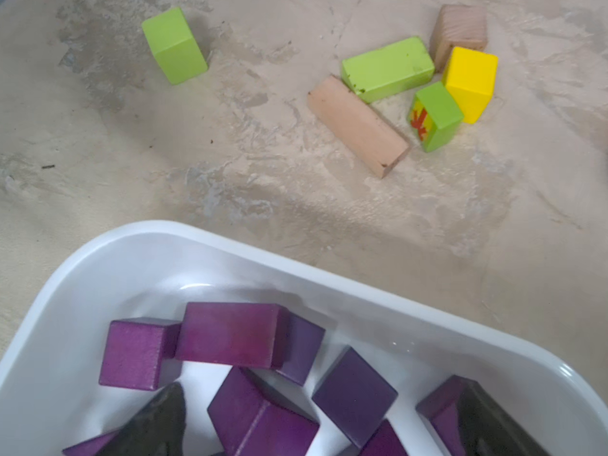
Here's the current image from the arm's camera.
Measured against the claw, the purple cube at column 264, row 429 lies left.
Measured from the fingertips, the purple block at column 142, row 338 is five inches away.
The distance between the lens and the purple cube at column 264, row 429 is six inches.
In the gripper's camera frame, the direction toward the purple cube at column 264, row 429 is down.
